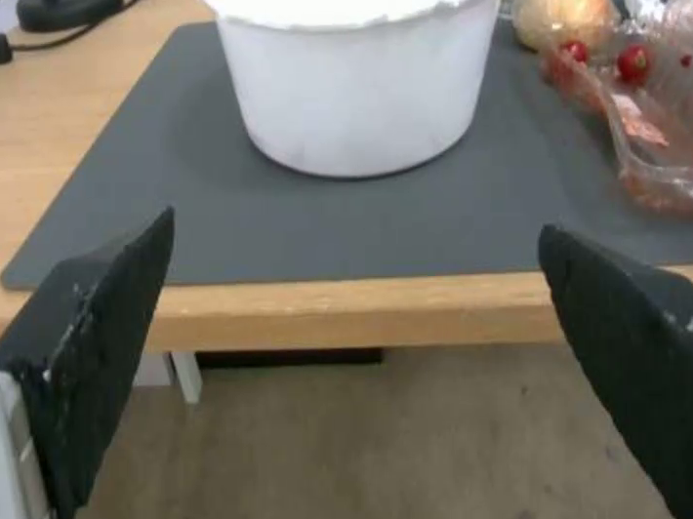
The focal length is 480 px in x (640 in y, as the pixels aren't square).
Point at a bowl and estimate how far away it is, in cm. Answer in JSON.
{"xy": [357, 51], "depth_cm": 27.3}
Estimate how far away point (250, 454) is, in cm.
110.1
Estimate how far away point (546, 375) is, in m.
1.17
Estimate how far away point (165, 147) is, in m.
0.39
